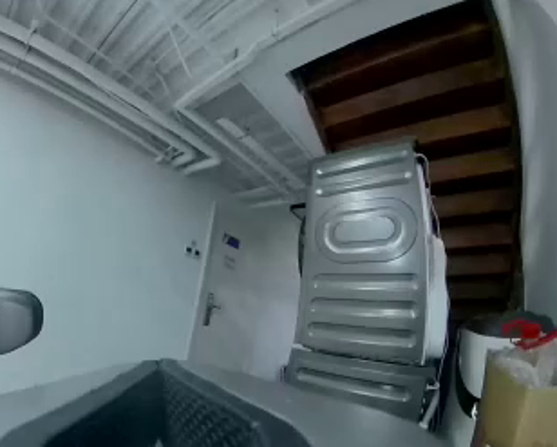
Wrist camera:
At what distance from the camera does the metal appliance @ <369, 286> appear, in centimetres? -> That's 100.8 centimetres.
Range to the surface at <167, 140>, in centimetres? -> Maybe 196.7 centimetres.
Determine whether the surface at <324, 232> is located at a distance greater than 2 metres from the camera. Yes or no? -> No
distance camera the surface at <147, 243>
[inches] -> 77.7 inches.
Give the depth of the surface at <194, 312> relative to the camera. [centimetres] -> The camera is 231.9 centimetres from the surface at <194, 312>.
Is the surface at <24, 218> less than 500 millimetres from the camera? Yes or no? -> No
